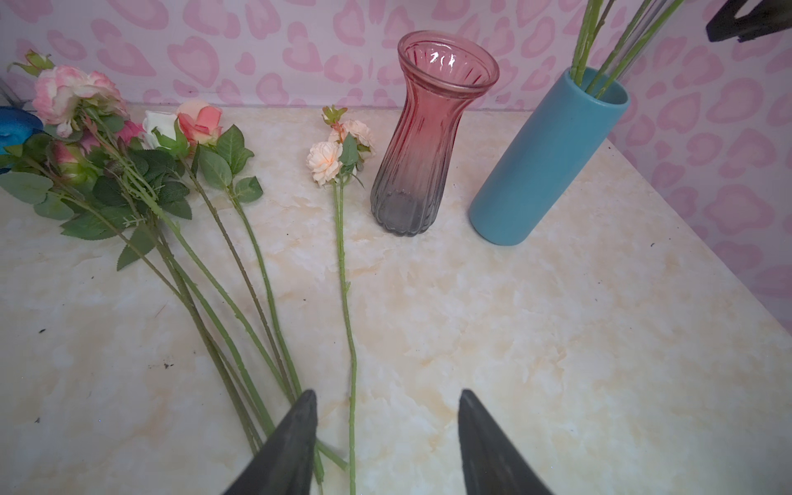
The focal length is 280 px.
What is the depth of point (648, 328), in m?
0.40
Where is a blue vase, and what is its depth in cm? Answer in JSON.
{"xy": [570, 122], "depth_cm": 28.2}
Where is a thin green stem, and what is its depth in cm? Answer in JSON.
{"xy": [339, 182], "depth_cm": 43.1}
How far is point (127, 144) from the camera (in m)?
0.36
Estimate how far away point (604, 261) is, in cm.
45.5
